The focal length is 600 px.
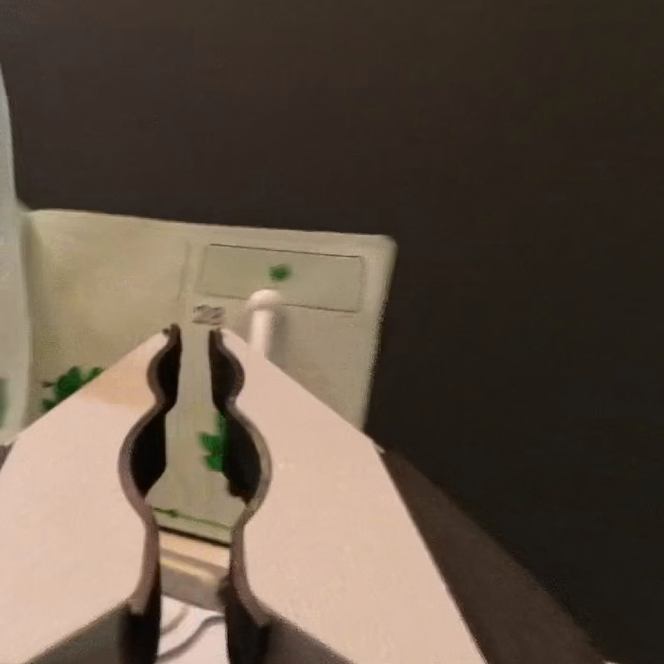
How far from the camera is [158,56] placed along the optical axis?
0.676 ft

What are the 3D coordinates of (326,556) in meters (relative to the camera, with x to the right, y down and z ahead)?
(-0.002, 0.029, 0.076)

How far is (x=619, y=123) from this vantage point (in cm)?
18.3

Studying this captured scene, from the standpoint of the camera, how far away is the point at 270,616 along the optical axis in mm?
67

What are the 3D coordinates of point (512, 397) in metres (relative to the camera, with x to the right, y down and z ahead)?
(0.047, 0.019, 0.181)

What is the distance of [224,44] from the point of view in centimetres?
20.3

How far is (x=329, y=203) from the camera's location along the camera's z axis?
0.639 feet

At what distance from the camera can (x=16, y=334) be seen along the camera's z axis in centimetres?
19.8

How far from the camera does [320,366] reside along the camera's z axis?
19.0 cm

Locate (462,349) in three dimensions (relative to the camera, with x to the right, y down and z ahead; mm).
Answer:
(34, 6, 185)

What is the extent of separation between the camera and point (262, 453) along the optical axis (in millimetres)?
93

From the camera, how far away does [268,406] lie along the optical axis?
0.10m
